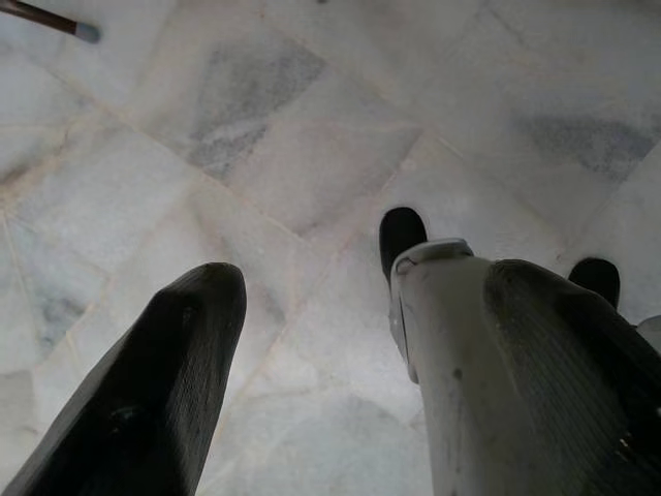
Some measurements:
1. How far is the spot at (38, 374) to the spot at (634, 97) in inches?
Somewhere around 41.4 inches.
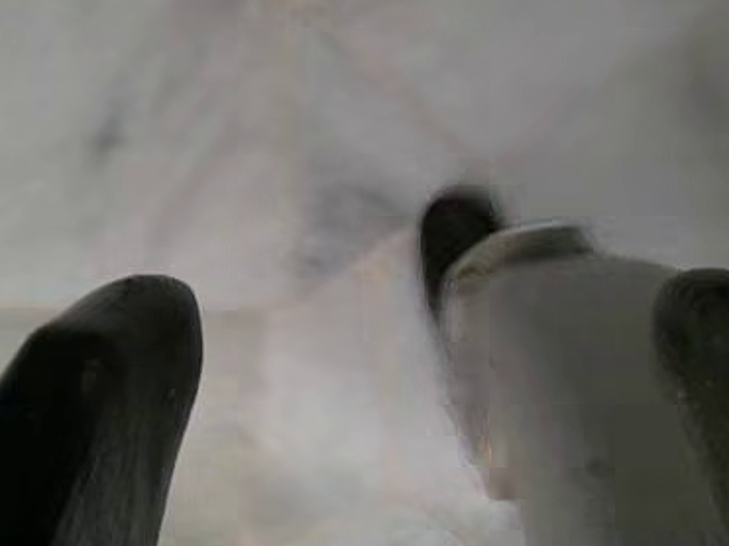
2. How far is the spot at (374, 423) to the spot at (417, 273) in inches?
Somewhere around 5.2 inches.
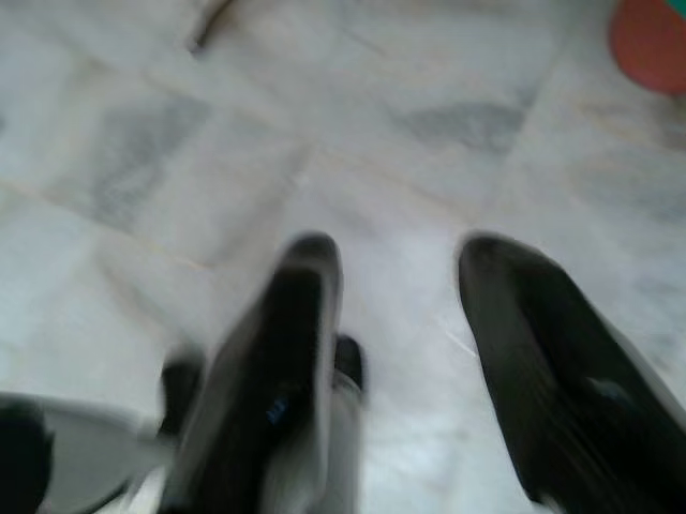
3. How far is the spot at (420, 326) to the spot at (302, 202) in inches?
Somewhere around 10.0 inches.
